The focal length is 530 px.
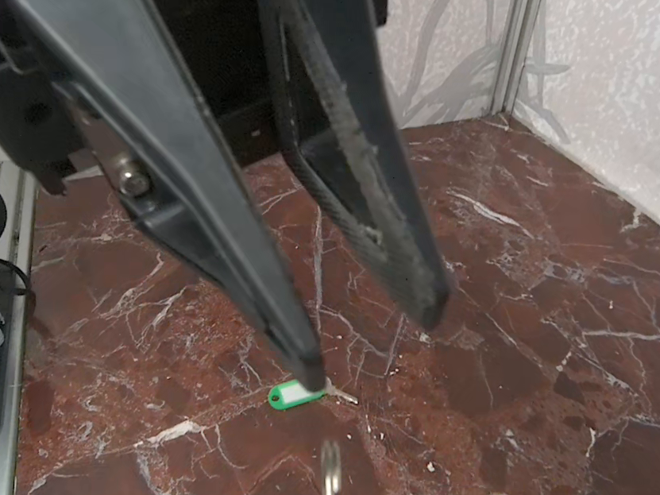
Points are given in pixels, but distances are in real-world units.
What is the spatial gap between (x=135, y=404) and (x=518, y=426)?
310 mm

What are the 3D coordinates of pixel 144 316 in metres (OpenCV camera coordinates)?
(-0.176, 0.062, 0.507)

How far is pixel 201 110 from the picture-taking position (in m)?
0.088

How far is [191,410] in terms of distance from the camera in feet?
1.420

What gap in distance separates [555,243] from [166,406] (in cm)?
45.2

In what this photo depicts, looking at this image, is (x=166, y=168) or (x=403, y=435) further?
(x=403, y=435)

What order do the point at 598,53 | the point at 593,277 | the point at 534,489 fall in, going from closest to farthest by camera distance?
the point at 534,489 < the point at 593,277 < the point at 598,53

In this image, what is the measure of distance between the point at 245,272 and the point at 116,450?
379 millimetres

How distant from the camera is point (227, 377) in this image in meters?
0.458

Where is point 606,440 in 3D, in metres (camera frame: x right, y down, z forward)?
(0.219, 0.144, 0.428)

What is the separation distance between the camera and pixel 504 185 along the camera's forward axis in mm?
714

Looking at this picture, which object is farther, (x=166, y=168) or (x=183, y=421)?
(x=183, y=421)

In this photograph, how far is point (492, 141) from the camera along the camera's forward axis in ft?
2.631

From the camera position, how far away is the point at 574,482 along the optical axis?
0.400 m

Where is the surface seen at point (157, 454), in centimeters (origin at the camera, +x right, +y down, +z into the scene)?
(-12.9, 14.6, 40.1)

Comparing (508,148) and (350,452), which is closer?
(350,452)

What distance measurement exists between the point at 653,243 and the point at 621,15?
0.288 meters

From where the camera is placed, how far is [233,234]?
0.275 feet

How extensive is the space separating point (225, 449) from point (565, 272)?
0.396 m

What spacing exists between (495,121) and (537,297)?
15.32 inches

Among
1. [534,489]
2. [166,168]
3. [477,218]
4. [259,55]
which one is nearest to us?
[166,168]

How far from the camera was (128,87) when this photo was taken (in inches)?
3.42

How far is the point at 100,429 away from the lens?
41.6 cm
